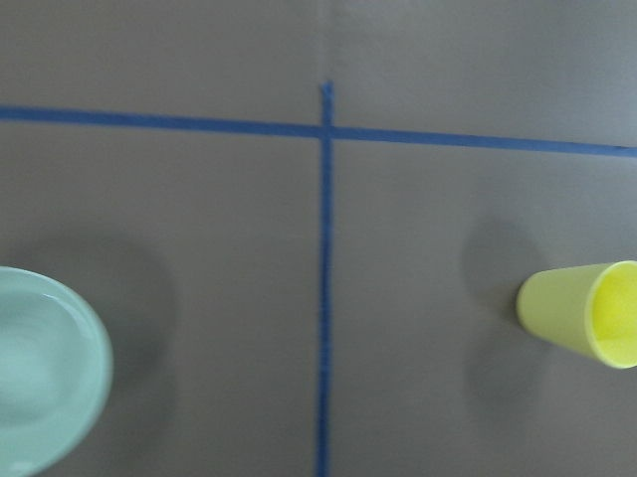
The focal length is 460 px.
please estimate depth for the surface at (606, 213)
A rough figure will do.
About 43 cm.
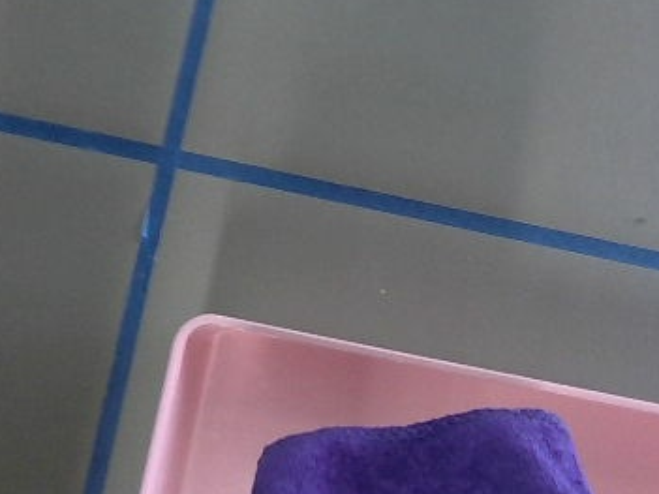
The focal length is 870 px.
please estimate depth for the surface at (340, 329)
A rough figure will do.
About 46 cm.
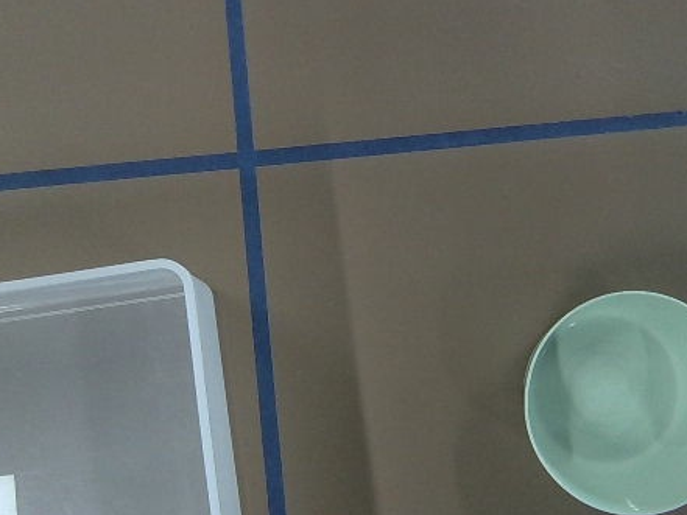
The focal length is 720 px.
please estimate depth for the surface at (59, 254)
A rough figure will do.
About 43 cm.
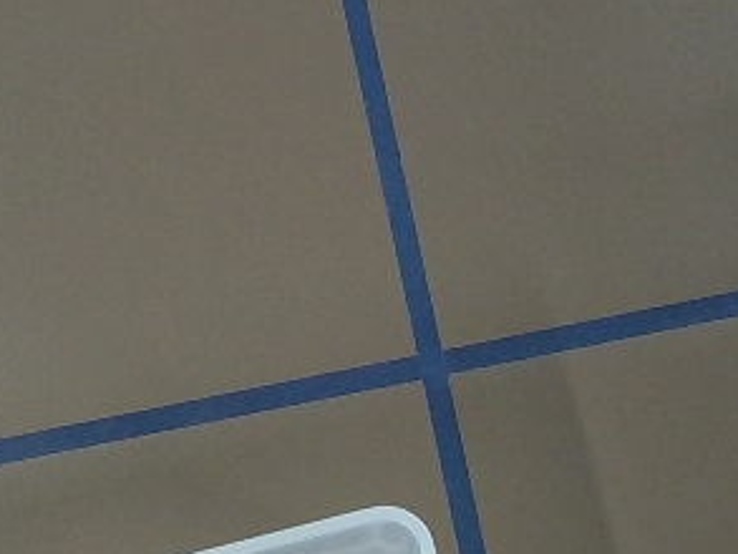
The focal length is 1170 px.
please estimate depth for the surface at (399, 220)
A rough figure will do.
About 47 cm.
